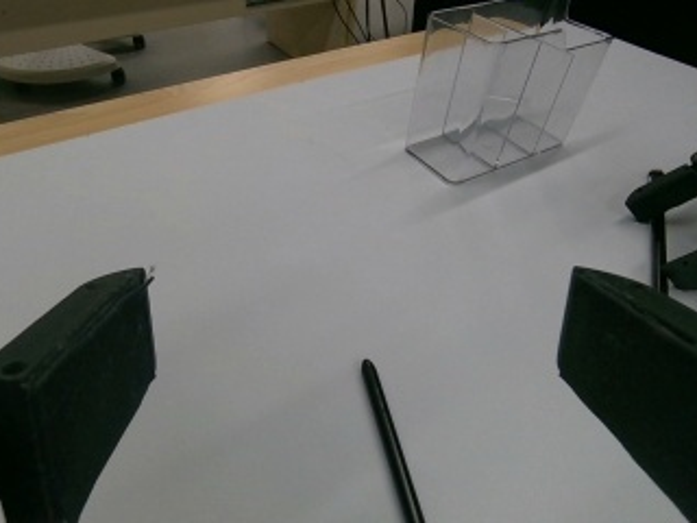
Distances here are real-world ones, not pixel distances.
### What is the distance between pixel (504, 449) and pixel (367, 441), measured point to point?
The direct distance between pixel (504, 449) and pixel (367, 441) works out to 5.9 centimetres.

### What is the distance between pixel (643, 332) and pixel (151, 460), measured point to point?
The direct distance between pixel (643, 332) and pixel (151, 460) works out to 18.5 centimetres.

### What is the distance between pixel (523, 232) and pixel (92, 327), measured point to point?
The direct distance between pixel (523, 232) and pixel (92, 327) works out to 29.3 centimetres.

